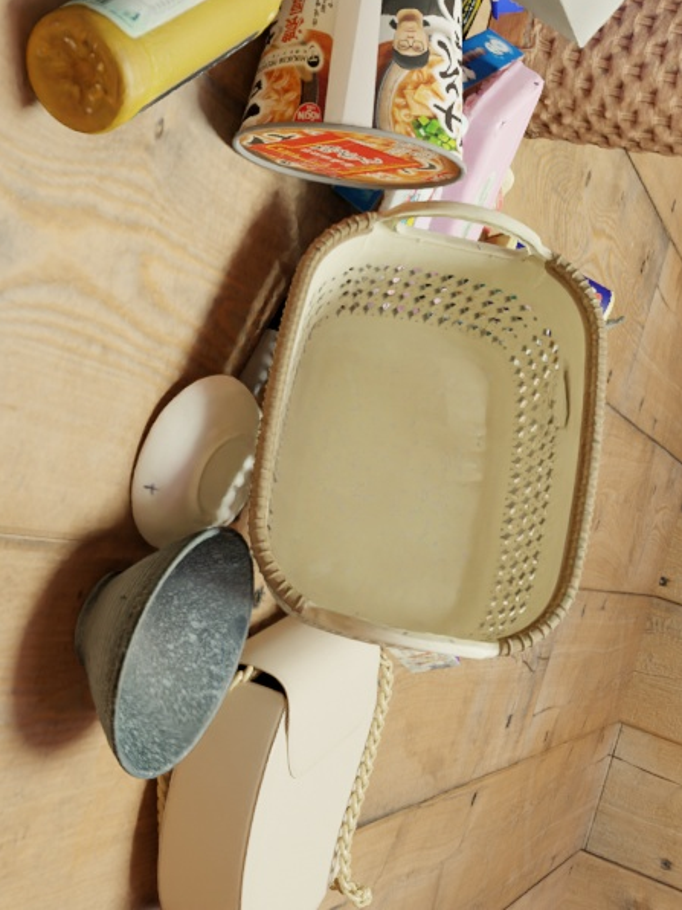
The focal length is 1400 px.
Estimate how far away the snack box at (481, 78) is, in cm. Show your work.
Edge pixels: (508, 40), (357, 211)
Actual size ≈ 14.7 cm
Apparent size = √((508 - 357)² + (211 - 40)²) = 228 px
Depth = focal length × actual size / apparent size = 1400 × 14.7 / 228 = 90.3 cm
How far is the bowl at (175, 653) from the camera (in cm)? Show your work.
Edge pixels: (162, 548), (160, 776)
Actual size ≈ 12.1 cm
Apparent size = √((162 - 160)² + (776 - 548)²) = 228 px
Depth = focal length × actual size / apparent size = 1400 × 12.1 / 228 = 74.3 cm
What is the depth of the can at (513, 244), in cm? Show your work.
Edge pixels: (483, 227), (621, 321)
Actual size ≈ 12.7 cm
Apparent size = √((621 - 483)² + (321 - 227)²) = 167 px
Depth = focal length × actual size / apparent size = 1400 × 12.7 / 167 = 106.5 cm
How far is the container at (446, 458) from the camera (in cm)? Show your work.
Edge pixels: (423, 202), (423, 654)
Actual size ≈ 25.6 cm
Apparent size = 654 - 202 = 452 px
Depth = focal length × actual size / apparent size = 1400 × 25.6 / 452 = 79.3 cm
